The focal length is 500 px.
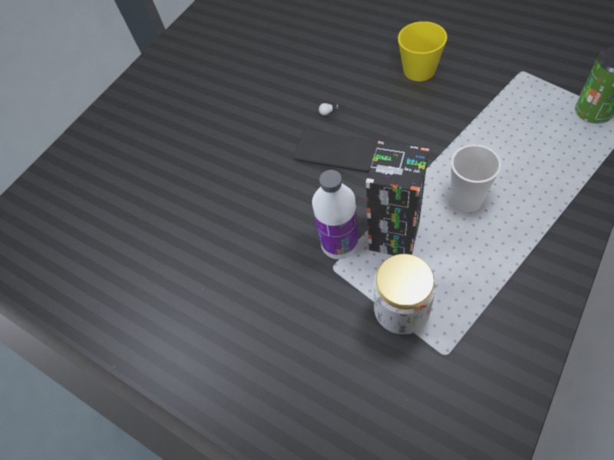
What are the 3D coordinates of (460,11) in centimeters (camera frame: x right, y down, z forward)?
(33.8, -48.1, 110.1)

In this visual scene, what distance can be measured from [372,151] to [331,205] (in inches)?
10.21

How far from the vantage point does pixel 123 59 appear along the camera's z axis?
232.2 centimetres

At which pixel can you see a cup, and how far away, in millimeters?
[421,42], 1009 millimeters

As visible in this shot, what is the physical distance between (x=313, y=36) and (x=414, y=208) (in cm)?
61.3

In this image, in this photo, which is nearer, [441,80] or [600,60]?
[600,60]

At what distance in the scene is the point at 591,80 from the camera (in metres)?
0.845

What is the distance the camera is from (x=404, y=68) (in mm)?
1008

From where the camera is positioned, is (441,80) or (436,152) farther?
(441,80)

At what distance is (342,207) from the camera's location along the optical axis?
2.328 ft

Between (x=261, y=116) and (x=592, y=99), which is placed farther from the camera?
(x=261, y=116)

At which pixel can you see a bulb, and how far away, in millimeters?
(327,108), 977 millimeters

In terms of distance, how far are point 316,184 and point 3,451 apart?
4.249ft

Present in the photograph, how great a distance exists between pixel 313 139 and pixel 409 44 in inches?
11.22

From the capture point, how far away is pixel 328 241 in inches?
30.79

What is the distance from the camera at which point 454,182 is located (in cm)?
78.4

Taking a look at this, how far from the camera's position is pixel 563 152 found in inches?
34.47

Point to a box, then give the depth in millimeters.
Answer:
(395, 197), 671 millimeters

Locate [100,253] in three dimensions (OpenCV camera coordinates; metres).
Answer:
(-0.369, 0.042, 0.894)

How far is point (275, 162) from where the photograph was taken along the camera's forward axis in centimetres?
94.9
